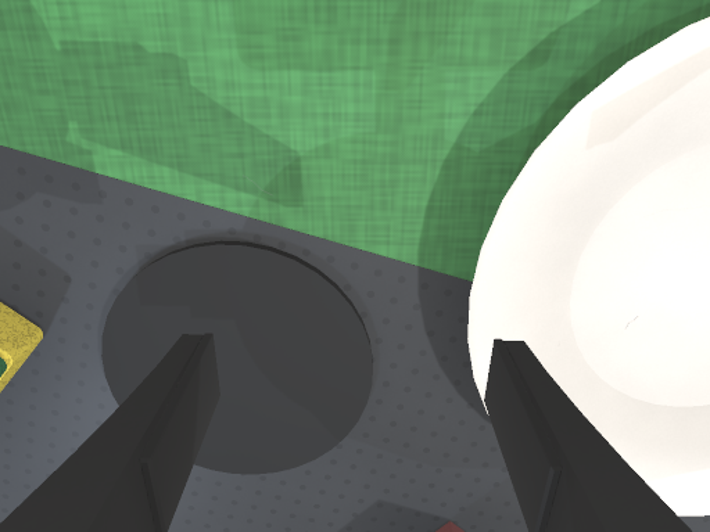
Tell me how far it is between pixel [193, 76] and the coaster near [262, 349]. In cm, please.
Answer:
9.5 centimetres.
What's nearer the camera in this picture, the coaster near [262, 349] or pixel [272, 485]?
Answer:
The coaster near [262, 349].
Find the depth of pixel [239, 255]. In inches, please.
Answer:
6.6 inches.
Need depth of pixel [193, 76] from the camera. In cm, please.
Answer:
15.0 centimetres.
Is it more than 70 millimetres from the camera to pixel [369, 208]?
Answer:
Yes.
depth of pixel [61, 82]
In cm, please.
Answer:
15.1 centimetres.
